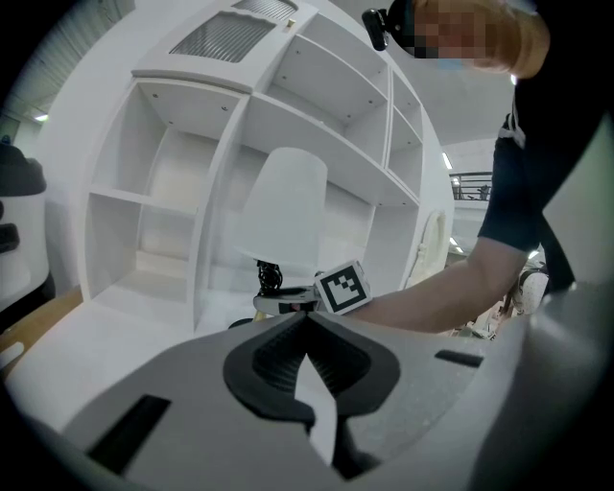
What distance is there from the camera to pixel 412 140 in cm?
51.1

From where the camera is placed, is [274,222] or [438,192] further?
[438,192]

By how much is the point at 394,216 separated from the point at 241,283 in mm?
719

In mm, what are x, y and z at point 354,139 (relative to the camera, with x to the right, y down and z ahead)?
(194, -433, 504)

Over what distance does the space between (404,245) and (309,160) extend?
0.57 metres

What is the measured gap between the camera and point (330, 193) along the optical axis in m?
0.60

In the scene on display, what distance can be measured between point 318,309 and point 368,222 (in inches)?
25.56

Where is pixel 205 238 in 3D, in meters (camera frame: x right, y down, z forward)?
(-0.208, -0.012, 0.261)

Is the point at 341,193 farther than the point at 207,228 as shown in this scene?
Yes

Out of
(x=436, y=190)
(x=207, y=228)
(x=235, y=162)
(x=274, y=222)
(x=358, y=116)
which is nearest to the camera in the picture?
(x=274, y=222)

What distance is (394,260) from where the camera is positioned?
0.59m

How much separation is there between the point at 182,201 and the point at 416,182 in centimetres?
90.5

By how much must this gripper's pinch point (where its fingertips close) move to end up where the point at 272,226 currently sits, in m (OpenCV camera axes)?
(-0.053, -0.077, 0.076)

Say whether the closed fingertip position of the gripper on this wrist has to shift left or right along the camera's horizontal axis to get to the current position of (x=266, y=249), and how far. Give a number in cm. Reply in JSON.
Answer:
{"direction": "left", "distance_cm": 6.1}

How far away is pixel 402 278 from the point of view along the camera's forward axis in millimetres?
548

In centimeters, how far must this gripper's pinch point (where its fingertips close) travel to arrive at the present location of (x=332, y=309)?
9.0

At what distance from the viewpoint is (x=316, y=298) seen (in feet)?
0.68

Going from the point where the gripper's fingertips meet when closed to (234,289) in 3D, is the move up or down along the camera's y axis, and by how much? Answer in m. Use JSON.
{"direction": "down", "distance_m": 0.104}

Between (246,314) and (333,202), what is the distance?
53.8 cm

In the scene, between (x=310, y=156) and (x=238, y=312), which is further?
(x=238, y=312)

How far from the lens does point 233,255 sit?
469mm

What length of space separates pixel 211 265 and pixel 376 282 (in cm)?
69.6

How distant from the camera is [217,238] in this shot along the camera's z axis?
438 mm

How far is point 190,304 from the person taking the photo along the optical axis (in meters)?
0.22

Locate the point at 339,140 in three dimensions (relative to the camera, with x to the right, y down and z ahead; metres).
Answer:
(0.078, -0.255, 0.306)

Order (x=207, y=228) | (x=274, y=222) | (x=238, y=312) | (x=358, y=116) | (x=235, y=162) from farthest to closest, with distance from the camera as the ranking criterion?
(x=358, y=116)
(x=235, y=162)
(x=238, y=312)
(x=207, y=228)
(x=274, y=222)

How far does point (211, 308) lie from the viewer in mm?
331
